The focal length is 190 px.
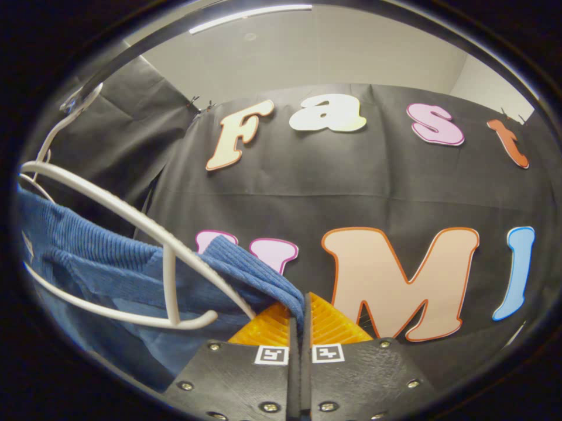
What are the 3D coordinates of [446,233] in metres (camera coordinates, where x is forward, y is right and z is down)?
(0.287, 0.355, 0.054)

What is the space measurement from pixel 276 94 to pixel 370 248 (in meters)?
0.75

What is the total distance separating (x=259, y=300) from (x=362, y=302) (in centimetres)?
29.9

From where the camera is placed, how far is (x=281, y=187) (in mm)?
506

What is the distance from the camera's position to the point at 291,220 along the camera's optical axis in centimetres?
45.5

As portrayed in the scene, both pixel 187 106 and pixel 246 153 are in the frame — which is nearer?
pixel 246 153

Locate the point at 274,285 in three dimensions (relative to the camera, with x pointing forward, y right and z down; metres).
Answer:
(0.115, -0.005, 0.055)

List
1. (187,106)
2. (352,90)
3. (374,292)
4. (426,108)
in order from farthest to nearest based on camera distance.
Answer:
(187,106)
(352,90)
(426,108)
(374,292)

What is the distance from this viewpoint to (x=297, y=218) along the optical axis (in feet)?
1.48

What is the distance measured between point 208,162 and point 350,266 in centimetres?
63.7

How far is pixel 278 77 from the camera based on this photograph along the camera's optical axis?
642 millimetres

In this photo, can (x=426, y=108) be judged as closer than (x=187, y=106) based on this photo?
Yes

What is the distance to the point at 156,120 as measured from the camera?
1.997 feet

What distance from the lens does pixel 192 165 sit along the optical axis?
0.71 meters

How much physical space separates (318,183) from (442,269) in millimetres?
379

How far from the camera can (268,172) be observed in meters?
0.55

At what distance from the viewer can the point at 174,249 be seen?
0.337 feet
